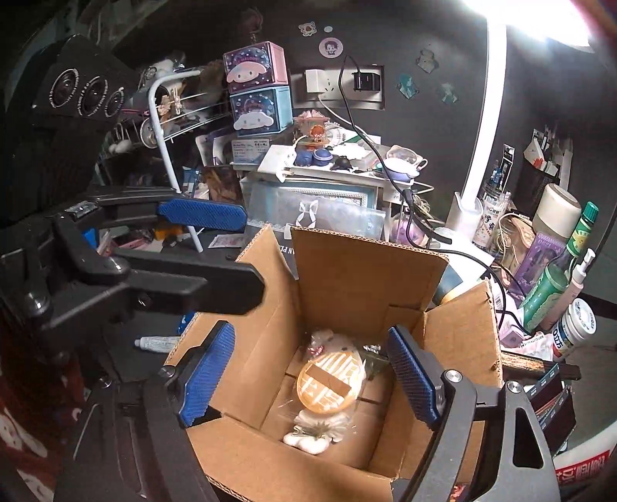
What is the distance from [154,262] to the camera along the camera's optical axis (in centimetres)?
6.3

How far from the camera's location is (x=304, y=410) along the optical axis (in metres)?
0.21

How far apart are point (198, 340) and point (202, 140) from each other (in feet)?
1.63

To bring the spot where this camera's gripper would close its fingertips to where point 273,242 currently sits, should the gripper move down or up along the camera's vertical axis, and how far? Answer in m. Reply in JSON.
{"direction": "up", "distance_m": 0.055}

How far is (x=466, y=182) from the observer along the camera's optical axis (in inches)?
11.55

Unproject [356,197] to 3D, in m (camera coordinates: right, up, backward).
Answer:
(0.076, 0.105, -0.362)

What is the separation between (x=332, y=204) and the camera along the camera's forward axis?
0.36m

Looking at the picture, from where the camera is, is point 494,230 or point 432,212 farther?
point 432,212

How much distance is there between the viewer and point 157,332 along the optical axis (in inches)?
13.18

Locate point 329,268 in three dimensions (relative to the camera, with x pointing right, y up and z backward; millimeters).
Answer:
(19, -4, -214)

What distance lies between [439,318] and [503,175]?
1.191 feet

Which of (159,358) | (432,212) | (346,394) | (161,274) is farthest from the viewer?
(432,212)

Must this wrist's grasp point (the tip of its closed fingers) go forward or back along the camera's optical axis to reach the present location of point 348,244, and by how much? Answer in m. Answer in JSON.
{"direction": "forward", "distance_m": 0.058}

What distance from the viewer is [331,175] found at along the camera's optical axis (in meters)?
0.35

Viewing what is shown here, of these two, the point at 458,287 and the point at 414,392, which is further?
the point at 458,287

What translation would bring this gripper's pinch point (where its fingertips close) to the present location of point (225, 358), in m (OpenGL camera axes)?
(-0.040, -0.008, 0.028)

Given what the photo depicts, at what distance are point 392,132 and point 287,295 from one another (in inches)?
15.71

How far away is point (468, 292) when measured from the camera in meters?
0.16

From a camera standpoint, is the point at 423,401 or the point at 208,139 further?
the point at 208,139

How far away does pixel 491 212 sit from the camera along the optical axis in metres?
0.34

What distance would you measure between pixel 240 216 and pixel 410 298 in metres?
0.16

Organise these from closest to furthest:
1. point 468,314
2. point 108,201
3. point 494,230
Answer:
point 108,201, point 468,314, point 494,230

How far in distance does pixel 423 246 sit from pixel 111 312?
422 millimetres

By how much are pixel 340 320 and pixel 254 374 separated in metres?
0.11

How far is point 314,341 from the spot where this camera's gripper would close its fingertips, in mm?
153

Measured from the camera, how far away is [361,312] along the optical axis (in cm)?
23.9

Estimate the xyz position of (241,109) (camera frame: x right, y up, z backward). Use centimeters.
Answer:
(-12.0, 27.8, -35.1)
